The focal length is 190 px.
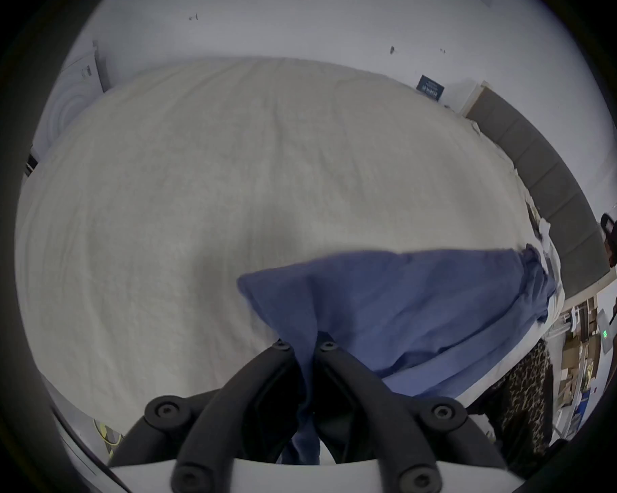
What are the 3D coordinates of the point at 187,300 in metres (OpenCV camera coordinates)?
(-0.096, 0.042, 0.129)

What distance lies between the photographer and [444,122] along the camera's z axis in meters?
0.474

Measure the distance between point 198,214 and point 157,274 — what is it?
6.8 cm

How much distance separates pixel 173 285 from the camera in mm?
130

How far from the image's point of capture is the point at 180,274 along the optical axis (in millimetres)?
135

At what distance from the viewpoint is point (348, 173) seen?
22.0cm

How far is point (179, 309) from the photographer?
12.4cm

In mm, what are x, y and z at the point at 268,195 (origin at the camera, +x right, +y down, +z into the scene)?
(-40, -51, 184)

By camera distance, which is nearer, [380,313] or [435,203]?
[380,313]

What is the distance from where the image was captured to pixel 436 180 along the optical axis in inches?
10.50

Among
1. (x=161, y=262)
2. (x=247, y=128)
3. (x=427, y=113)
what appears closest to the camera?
(x=161, y=262)

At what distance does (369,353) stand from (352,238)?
106mm

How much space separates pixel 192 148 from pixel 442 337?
1.199ft

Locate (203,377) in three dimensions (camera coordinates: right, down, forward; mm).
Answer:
(-78, 97, 106)

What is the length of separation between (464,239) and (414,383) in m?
0.213

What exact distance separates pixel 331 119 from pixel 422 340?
33.6 centimetres

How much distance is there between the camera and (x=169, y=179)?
17.2cm

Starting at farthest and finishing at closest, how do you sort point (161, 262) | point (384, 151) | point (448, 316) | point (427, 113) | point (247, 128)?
point (427, 113) > point (384, 151) > point (247, 128) > point (448, 316) > point (161, 262)

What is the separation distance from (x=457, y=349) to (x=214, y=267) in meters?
0.257

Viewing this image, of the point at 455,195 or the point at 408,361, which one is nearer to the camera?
the point at 408,361

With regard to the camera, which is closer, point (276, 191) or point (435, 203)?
point (276, 191)

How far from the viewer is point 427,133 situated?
0.358 meters

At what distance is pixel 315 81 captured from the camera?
376 mm
